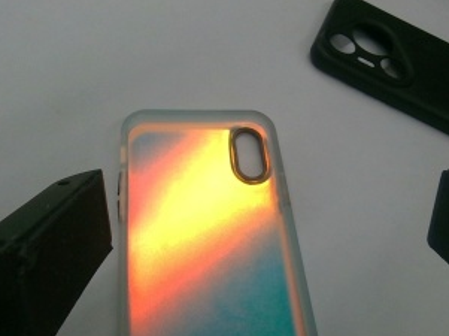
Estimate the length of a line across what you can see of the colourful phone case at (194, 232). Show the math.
Physical span ≈ 8.0 cm
Opposite edges: (118, 232), (296, 232)
Span in the image = 296 - 118 = 178 px
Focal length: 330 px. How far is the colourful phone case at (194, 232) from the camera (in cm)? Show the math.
Distance from the camera = focal length × physical span / span in the image = 330 × 8.0 / 178 = 14.8 cm
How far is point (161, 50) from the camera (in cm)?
18.6
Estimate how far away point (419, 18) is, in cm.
25.4
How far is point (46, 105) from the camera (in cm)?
15.6
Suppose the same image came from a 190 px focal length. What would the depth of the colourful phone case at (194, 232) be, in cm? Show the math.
Distance from the camera = focal length × physical span / span in the image = 190 × 8.0 / 178 = 8.5 cm
